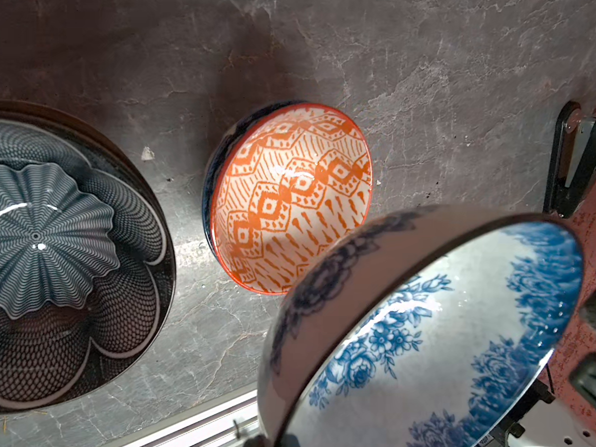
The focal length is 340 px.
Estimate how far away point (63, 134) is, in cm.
11.3
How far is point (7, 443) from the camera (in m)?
0.260
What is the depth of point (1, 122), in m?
0.106
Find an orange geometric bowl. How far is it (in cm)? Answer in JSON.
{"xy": [289, 194], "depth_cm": 26.2}
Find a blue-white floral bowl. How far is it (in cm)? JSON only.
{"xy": [416, 333], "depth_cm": 15.4}
